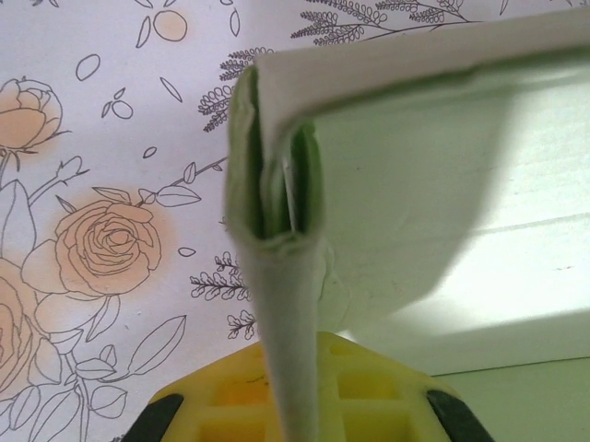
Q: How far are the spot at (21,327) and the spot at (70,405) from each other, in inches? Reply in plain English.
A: The distance of the spot at (21,327) from the spot at (70,405) is about 1.0 inches.
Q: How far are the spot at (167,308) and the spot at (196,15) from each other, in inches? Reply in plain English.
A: The distance of the spot at (167,308) from the spot at (196,15) is about 3.4 inches.
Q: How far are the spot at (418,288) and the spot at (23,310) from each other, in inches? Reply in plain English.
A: The distance of the spot at (418,288) from the spot at (23,310) is about 4.2 inches.
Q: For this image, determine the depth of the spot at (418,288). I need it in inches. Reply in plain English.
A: From the lens, the spot at (418,288) is about 4.1 inches away.
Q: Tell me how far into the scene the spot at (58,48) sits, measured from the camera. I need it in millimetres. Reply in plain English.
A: The spot at (58,48) lies at roughly 95 millimetres from the camera.
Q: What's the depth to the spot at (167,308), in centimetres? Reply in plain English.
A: The distance between the lens and the spot at (167,308) is 10.2 centimetres.
